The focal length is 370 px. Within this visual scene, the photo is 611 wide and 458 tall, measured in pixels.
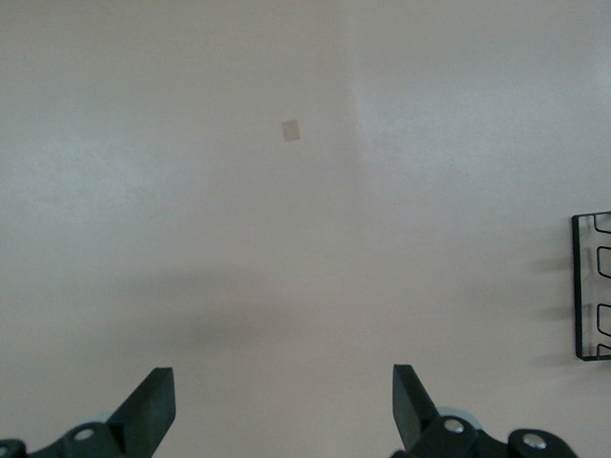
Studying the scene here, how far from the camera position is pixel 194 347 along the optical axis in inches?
23.34

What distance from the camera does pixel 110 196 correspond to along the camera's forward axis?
0.572 m

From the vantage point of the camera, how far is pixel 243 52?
54.5 cm

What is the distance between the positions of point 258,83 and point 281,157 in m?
0.115

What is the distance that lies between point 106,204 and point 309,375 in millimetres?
419

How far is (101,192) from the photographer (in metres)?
0.572

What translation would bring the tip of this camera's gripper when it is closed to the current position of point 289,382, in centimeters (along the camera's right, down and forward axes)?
(-2.0, 17.8, 43.0)

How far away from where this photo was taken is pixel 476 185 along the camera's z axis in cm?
55.5

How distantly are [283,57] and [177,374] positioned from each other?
1.715 feet

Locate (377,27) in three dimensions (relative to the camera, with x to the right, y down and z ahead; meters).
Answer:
(0.101, -0.301, 0.536)

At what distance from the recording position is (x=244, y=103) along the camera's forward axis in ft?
1.812

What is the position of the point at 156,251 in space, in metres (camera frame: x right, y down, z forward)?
(-0.239, 0.029, 0.579)

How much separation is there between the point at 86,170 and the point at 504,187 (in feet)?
2.101

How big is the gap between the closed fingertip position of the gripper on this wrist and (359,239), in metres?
0.417

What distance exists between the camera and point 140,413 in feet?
0.395

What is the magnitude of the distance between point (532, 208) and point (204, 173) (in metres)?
0.500

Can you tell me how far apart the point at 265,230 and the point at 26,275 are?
0.394 m

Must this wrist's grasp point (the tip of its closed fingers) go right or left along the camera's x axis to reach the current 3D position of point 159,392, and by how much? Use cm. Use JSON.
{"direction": "left", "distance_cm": 4.5}

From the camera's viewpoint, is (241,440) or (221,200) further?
(241,440)

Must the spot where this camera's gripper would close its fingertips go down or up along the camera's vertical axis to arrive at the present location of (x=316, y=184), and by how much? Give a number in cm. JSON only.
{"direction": "up", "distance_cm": 13.6}

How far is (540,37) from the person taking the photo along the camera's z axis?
1.745 ft

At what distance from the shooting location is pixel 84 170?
569 millimetres

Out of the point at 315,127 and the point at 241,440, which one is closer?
the point at 315,127

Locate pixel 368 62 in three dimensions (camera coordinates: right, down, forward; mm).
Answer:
(89, -251, 541)
